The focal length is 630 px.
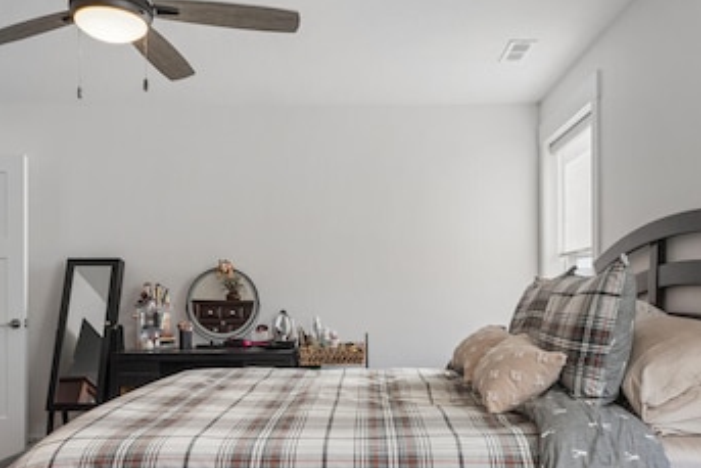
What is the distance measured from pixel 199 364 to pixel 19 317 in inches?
52.0

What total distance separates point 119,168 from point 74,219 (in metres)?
0.49

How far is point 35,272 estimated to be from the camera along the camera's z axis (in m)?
4.67

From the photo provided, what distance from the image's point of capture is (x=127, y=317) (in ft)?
15.1

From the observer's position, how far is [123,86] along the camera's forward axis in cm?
431

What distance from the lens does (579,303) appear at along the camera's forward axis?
197cm

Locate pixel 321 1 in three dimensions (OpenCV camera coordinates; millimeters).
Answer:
(-122, -1048, 3019)

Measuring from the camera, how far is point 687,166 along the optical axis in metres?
2.42

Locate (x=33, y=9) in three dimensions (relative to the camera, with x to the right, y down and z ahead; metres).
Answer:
(-1.47, -1.03, 3.17)

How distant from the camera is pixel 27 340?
14.8 ft

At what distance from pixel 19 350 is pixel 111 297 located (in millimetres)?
687

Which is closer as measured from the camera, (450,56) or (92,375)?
(450,56)

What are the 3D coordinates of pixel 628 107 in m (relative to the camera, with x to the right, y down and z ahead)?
(1.32, -0.59, 2.99)

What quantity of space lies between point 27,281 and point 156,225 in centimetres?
97

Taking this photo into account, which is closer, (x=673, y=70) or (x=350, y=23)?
(x=673, y=70)

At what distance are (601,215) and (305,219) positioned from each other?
2103 mm

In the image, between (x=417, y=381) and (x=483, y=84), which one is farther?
(x=483, y=84)

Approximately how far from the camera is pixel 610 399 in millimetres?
1741

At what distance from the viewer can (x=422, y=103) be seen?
4.54 meters

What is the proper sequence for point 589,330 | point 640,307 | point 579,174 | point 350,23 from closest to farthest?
point 589,330, point 640,307, point 350,23, point 579,174

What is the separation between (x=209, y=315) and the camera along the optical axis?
4.51 meters

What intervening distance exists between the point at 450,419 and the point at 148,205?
3.46m

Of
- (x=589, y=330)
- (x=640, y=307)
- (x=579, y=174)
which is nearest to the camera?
(x=589, y=330)
